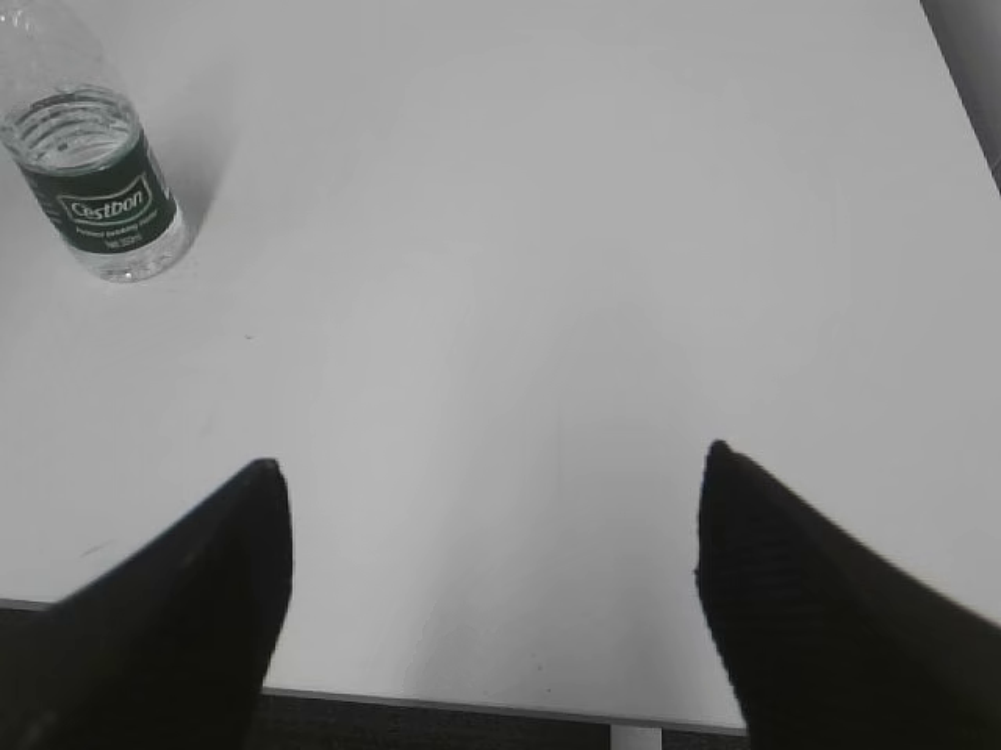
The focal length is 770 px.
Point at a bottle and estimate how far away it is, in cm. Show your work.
Location: (71, 132)
Endpoints: (19, 168), (134, 108)
Span in pixels = sqrt((134 - 19)^2 + (168 - 108)^2) = 130 px
Real span: about 5.7 cm
Distance from the camera = focal length * real span / span in pixels = 770 * 5.7 / 130 = 33.8 cm
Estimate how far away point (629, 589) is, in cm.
33.0
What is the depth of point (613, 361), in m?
0.397
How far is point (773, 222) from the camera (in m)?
0.459
